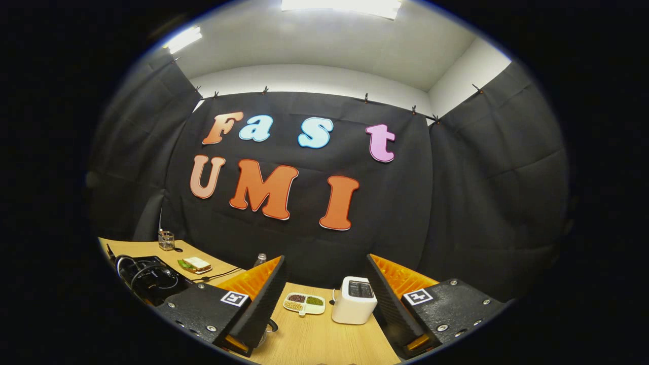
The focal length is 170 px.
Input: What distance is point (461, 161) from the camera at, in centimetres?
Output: 59.6 cm
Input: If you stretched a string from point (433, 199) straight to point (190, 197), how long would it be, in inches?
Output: 55.1 in
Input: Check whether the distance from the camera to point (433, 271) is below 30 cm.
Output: no
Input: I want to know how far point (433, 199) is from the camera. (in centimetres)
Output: 74.0 cm
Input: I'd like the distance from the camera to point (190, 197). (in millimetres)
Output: 796 mm
